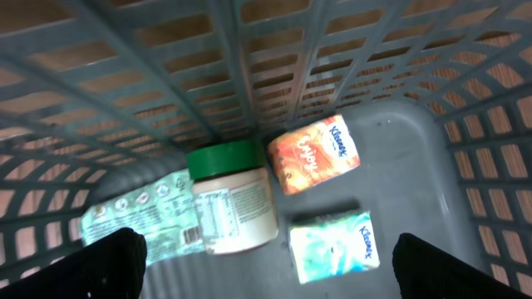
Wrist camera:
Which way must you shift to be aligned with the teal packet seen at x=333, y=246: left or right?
Right.
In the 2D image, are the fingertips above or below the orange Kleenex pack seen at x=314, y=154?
Below.
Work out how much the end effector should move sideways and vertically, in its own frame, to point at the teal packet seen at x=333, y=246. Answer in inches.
Right by 2.4 inches, then down by 4.4 inches.
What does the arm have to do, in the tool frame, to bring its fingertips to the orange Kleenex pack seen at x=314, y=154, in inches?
Right by 1.8 inches, then down by 1.7 inches, then forward by 6.1 inches.
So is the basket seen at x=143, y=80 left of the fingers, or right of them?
Left.
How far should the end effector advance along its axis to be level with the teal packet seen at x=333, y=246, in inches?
Approx. 4.3 inches.
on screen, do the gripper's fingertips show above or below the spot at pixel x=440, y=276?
Above.
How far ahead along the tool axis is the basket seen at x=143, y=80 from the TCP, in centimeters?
Approx. 5.3 centimeters.
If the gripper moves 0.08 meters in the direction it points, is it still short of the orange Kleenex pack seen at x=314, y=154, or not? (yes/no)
Yes.
